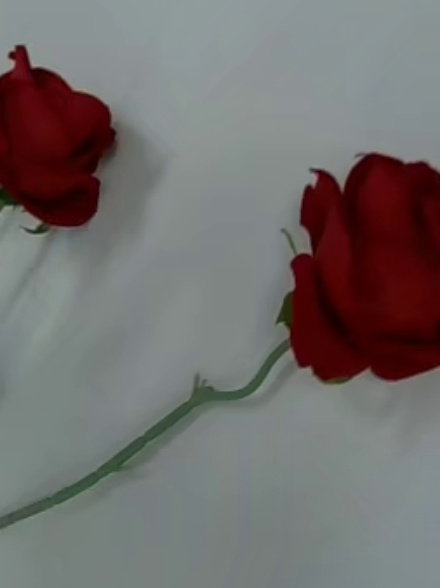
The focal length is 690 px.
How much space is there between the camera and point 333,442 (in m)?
0.308

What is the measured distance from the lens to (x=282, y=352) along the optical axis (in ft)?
1.039

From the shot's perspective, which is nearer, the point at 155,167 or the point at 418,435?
the point at 418,435

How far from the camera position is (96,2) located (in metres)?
0.391

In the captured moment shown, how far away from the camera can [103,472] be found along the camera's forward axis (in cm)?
34.6

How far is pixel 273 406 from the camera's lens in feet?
1.053

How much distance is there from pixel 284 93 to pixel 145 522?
0.224 m

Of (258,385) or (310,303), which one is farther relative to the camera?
(258,385)

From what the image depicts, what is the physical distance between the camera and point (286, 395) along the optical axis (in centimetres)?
31.9

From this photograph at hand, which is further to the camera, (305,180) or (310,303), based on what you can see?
(305,180)

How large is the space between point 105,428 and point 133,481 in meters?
0.031

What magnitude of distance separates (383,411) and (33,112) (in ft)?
0.695

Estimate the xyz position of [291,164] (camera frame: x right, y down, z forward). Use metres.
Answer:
(0.033, -0.061, 0.331)

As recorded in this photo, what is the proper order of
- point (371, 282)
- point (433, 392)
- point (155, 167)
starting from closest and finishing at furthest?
point (371, 282) < point (433, 392) < point (155, 167)

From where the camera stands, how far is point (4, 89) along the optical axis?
1.073 feet

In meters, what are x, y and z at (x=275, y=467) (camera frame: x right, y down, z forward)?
(0.026, 0.080, 0.317)

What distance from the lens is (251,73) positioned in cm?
34.5

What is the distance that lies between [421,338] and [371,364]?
0.022 m

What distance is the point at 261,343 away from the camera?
327mm

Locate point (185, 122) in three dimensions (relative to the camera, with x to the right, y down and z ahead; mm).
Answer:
(-18, -88, 358)

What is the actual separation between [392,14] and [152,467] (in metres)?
0.242

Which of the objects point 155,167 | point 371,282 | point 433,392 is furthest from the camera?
point 155,167

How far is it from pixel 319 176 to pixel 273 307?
2.90 inches
